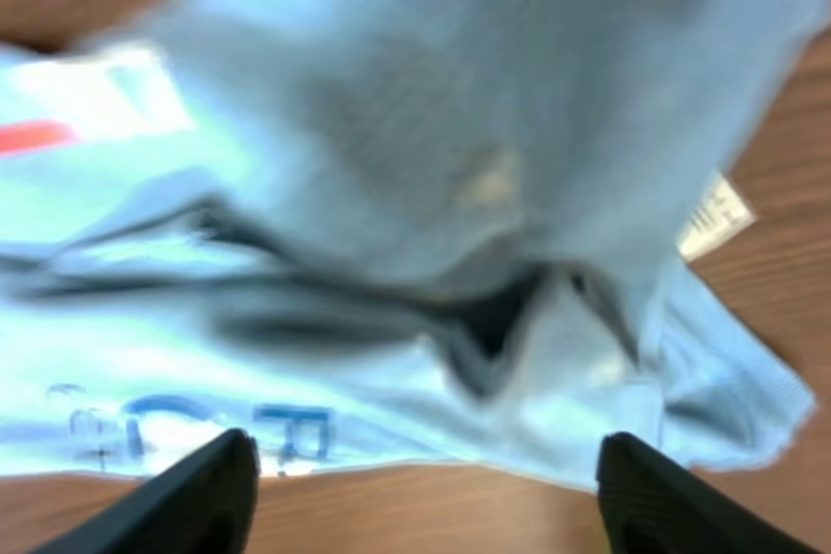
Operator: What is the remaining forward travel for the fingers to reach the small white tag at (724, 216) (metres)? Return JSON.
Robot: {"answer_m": 0.077}
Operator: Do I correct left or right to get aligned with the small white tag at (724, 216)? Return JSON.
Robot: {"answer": "right"}
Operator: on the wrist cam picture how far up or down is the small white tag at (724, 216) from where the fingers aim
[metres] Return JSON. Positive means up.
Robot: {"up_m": 0.024}
